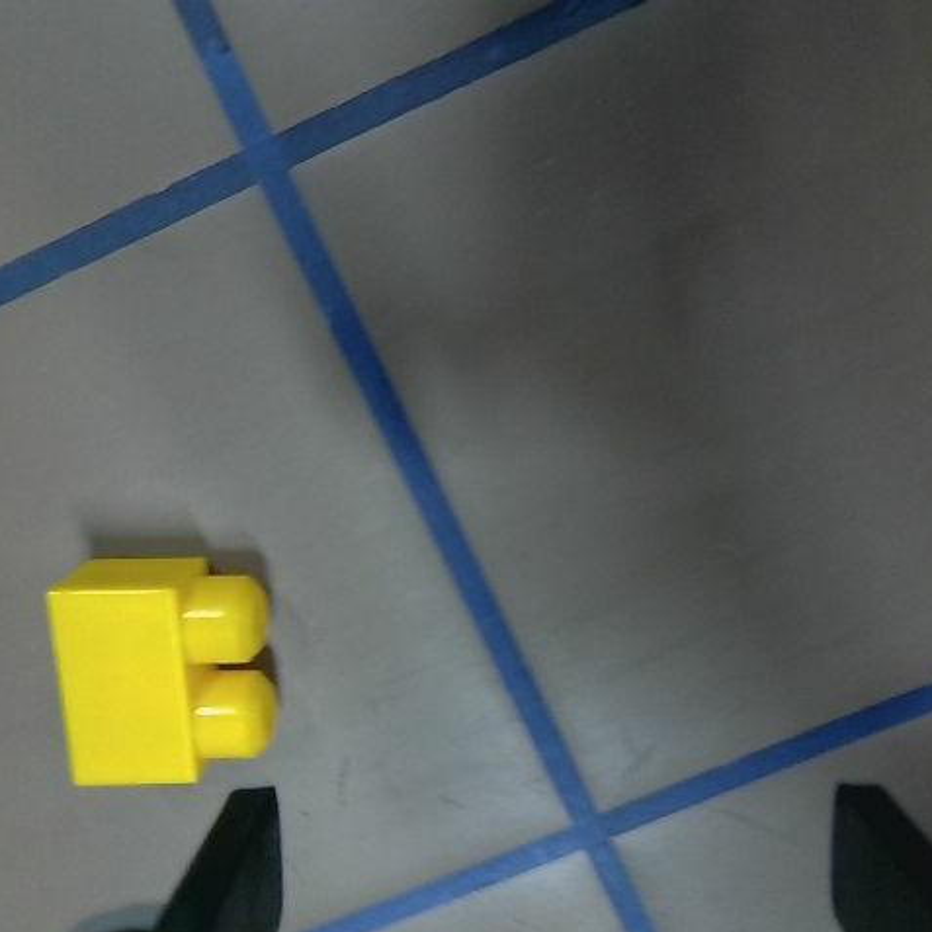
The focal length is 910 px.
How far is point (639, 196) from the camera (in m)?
0.263
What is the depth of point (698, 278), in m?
0.268
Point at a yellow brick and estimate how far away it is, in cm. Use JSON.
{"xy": [153, 675], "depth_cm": 26.1}
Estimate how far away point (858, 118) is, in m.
0.258
